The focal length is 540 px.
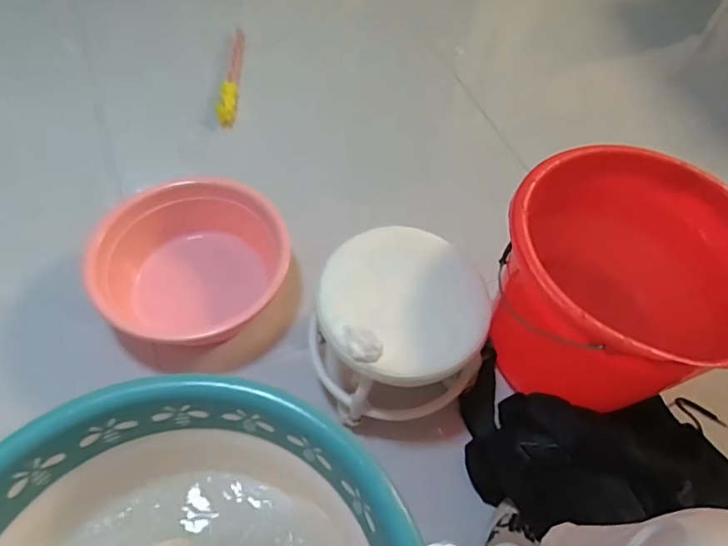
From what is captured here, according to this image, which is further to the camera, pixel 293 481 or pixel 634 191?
pixel 634 191

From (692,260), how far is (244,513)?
676mm

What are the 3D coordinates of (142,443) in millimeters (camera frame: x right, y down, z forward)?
(-209, 160, 504)

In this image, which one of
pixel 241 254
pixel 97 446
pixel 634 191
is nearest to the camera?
pixel 97 446

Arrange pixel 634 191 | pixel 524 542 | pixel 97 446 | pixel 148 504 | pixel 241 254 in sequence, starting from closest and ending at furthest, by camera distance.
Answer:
pixel 97 446
pixel 148 504
pixel 524 542
pixel 634 191
pixel 241 254

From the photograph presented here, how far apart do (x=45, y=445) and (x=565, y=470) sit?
1.979ft

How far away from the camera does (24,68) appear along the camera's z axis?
1.728 m

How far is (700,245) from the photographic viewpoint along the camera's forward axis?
2.456 feet

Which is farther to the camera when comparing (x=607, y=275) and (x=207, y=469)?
(x=607, y=275)

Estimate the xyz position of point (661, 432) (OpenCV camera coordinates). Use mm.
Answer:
(443, 237, 796)

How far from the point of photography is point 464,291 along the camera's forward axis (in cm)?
72.3

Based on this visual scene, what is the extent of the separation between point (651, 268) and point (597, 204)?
0.428 ft

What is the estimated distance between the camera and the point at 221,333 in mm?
814

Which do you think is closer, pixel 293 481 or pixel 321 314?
pixel 293 481

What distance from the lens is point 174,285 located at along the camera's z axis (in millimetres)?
907

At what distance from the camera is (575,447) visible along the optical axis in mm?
718

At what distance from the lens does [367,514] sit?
1.357 feet

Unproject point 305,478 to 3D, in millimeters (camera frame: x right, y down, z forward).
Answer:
(-54, 190, 492)

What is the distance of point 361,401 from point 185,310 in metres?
0.335

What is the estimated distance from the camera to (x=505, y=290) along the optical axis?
770 millimetres

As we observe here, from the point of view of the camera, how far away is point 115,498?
482 millimetres

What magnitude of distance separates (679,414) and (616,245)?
29.1 cm

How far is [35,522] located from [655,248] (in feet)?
2.742
